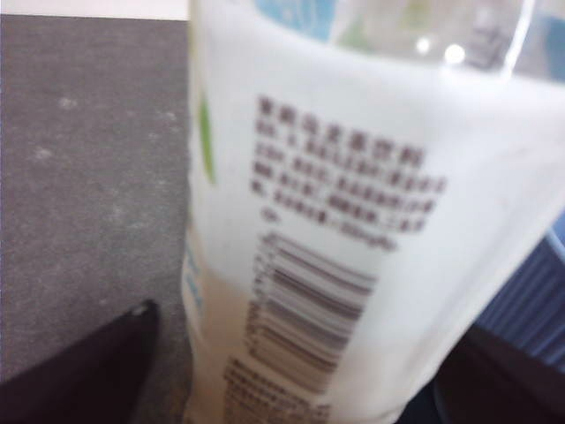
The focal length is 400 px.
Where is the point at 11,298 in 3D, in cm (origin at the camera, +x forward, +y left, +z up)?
(19.7, 13.5, -4.2)

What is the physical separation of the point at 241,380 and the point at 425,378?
37 millimetres

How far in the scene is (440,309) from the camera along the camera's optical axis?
0.208 feet

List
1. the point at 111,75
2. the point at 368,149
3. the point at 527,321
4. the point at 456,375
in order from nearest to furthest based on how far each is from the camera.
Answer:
the point at 368,149
the point at 456,375
the point at 527,321
the point at 111,75

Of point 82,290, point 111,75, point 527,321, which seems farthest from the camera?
point 111,75

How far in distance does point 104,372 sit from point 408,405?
14.4 cm

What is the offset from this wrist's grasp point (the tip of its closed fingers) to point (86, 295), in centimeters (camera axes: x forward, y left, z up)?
(8.1, 10.4, -1.3)

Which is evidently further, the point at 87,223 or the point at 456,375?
the point at 87,223

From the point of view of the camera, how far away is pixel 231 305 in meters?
0.069

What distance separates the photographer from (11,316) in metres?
0.190

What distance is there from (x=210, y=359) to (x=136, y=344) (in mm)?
31

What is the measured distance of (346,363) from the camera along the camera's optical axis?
0.218ft

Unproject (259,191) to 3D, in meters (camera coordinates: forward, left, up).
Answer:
(0.054, 0.004, 0.003)

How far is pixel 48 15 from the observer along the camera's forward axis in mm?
442

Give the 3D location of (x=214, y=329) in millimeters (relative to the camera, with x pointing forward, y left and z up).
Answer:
(77, 14, -23)

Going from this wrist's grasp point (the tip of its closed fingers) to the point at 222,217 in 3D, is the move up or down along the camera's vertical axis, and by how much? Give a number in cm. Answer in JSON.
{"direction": "up", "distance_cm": 2.9}

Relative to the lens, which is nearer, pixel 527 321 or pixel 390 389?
pixel 390 389

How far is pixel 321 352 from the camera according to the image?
0.065 metres

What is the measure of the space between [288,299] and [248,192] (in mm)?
18

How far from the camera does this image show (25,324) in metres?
0.188

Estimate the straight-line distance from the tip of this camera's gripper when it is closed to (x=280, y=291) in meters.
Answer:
0.065

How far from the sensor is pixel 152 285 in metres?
0.215

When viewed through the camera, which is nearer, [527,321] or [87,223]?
[527,321]

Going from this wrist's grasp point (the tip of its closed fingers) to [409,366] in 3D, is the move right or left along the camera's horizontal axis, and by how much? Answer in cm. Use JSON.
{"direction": "right", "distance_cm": 2.0}

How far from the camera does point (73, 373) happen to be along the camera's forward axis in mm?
82

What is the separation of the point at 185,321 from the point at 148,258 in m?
0.047

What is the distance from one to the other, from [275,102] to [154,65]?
15.71 inches
